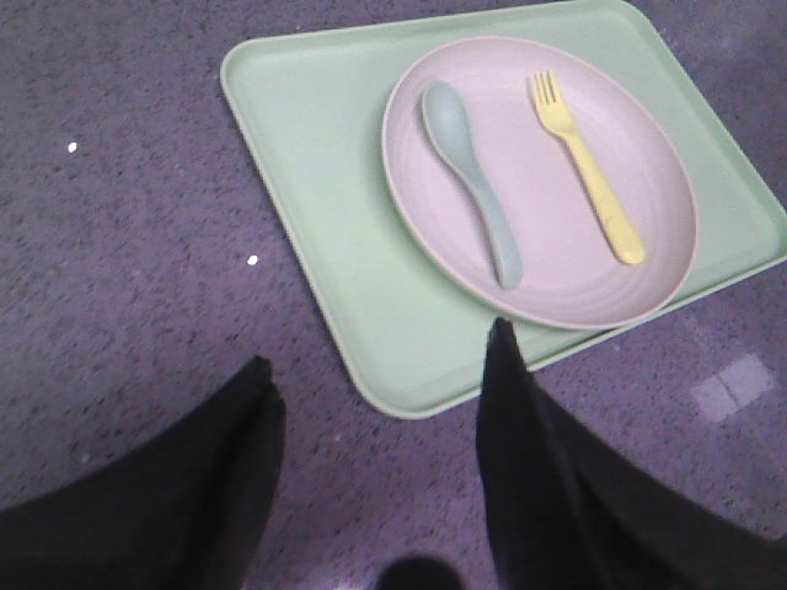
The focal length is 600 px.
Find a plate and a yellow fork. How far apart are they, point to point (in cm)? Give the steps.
Plate: at (574, 288), depth: about 39.8 cm
Yellow fork: at (621, 234), depth: about 41.9 cm
Gap across the image: about 5.3 cm
Depth gap = 41.9 - 39.8 = 2.1 cm
Total distance = sqrt(gap across the image^2 + depth gap^2) = sqrt(5.3^2 + 2.1^2) = 5.7 cm
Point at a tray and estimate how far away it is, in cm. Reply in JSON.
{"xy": [308, 95], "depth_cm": 40.5}
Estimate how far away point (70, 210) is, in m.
0.329
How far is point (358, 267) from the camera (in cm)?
36.1
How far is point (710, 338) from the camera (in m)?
0.418
